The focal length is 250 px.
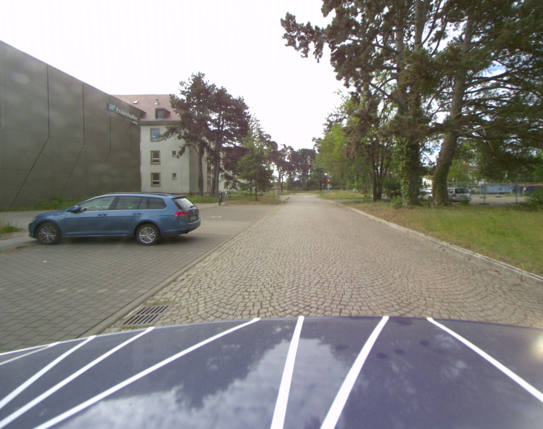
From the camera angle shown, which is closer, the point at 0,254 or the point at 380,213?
the point at 0,254

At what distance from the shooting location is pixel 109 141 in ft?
79.0

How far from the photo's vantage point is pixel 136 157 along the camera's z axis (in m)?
27.9

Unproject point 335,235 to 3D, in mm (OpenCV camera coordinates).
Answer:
(2361, 729, 8814)

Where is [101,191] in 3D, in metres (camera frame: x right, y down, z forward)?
(-14.42, -2.14, 23.52)

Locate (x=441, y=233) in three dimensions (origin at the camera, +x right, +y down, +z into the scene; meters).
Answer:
(5.26, 0.60, 7.18)

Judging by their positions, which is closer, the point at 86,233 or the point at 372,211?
the point at 86,233

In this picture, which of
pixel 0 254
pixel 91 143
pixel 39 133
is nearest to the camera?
pixel 0 254

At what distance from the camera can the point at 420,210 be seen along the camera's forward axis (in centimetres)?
1226

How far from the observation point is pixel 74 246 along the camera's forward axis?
27.4ft

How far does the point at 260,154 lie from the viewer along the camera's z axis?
1101 inches

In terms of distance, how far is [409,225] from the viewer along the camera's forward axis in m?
9.25

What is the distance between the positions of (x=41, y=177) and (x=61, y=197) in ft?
6.34

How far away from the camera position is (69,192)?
19.4 metres

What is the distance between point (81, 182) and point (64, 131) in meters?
3.89

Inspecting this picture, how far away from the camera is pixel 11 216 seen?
49.5 ft

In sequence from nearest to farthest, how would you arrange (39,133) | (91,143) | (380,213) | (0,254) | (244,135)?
(0,254)
(380,213)
(39,133)
(91,143)
(244,135)

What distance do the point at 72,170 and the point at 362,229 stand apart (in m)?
21.8

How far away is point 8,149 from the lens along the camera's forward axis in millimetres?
16537

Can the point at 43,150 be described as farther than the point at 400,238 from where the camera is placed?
Yes

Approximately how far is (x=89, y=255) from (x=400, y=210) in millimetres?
13601

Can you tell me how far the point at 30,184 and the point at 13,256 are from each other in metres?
14.1

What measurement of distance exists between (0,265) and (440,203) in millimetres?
17178
